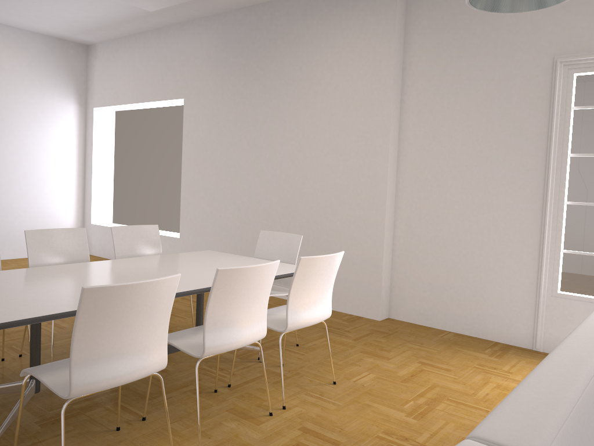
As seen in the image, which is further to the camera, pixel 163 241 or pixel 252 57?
pixel 163 241

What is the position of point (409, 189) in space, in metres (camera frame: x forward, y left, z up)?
(5.21, -1.14, 0.23)

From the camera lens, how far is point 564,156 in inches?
170

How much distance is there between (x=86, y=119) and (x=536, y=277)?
24.1ft

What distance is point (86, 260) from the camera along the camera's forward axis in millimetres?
4095

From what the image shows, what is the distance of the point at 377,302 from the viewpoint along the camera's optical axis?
5258 mm

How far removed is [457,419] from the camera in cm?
307

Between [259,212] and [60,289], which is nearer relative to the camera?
[60,289]

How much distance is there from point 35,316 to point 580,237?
13.4ft

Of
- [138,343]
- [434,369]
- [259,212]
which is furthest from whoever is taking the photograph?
[259,212]

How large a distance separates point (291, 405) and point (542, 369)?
6.43 ft

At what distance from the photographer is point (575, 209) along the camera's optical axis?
433 cm

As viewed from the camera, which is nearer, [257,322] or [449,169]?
[257,322]

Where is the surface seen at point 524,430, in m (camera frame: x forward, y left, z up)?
(1.11, -0.49, -0.47)

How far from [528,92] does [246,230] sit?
3.50 m

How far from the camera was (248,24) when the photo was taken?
249 inches

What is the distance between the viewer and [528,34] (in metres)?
4.48

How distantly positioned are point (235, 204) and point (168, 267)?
2881mm

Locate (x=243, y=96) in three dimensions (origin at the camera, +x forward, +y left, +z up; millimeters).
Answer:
(6392, 667, 1441)

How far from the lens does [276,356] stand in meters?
4.03

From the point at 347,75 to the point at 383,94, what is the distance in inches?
19.6

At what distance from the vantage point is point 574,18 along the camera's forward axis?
14.0ft

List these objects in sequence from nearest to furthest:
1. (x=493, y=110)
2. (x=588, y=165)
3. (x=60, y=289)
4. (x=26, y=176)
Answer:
(x=60, y=289) → (x=588, y=165) → (x=493, y=110) → (x=26, y=176)
